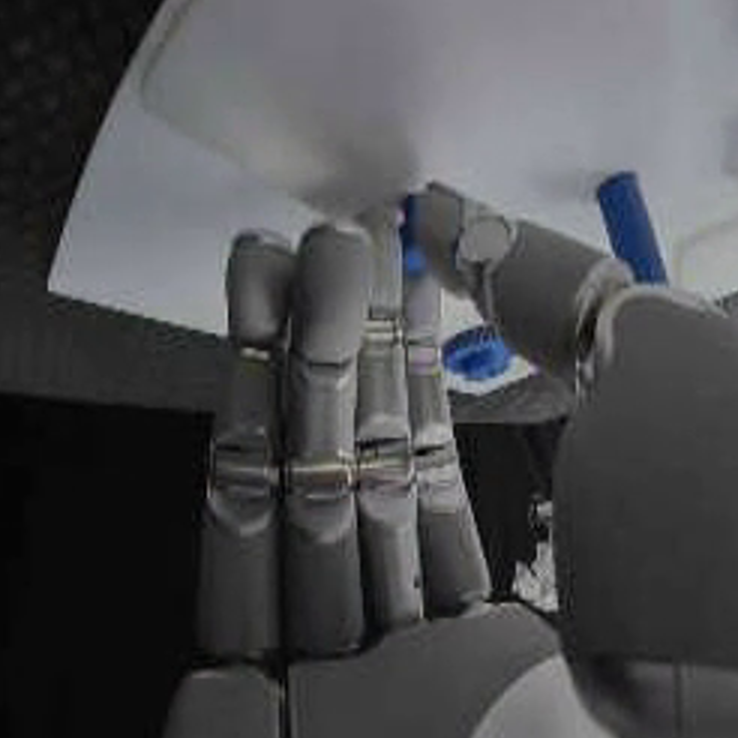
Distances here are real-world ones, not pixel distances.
- line length point (361, 85) to point (499, 52): 34 millimetres.
- line length point (610, 148) to point (562, 55): 46 millimetres.
- line length point (706, 253) to point (223, 538): 266 millimetres.
- distance from camera to point (202, 229): 139 millimetres.
- camera proximity point (361, 85) vs point (610, 148): Point (361, 85).
- camera distance point (706, 253) minus point (223, 538): 99 millimetres.
- depth of point (499, 52): 84 millimetres.
- point (562, 55) camera depth: 84 millimetres.
